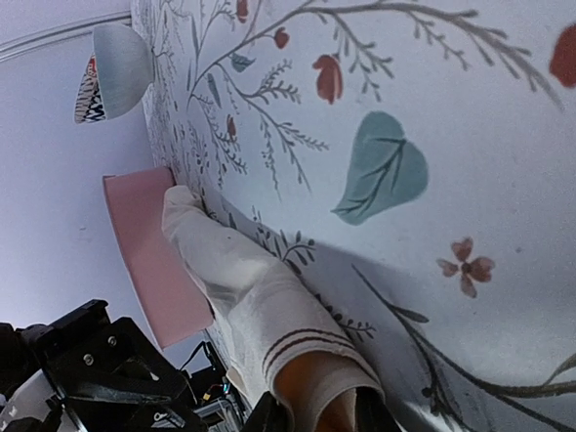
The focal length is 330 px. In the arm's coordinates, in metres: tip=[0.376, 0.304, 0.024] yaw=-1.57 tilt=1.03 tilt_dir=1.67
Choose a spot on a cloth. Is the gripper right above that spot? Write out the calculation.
Cloth: at (289, 351)
Spot straight below the gripper: (324, 399)
Gap right in the picture ≈ -0.008 m
Gap up in the picture ≈ 0.021 m
Picture right, in the arm's axes = (cos(yaw), sin(yaw)) = (cos(-1.57), sin(-1.57)) = (0.001, -1.000)
Picture up, in the arm's axes = (-sin(yaw), cos(yaw)) = (1.000, 0.001)
Move = gap right × picture right + gap up × picture up = -0.008 × (0.001, -1.000) + 0.021 × (1.000, 0.001) = (0.021, 0.008) m
Target = tip + move = (0.376, 0.304) + (0.021, 0.008) = (0.397, 0.312) m
Length of the move = √(0.021² + 0.008²) = 0.022 m
Lined up (within 0.02 m)? 0.022 ≥ 0.02, so no
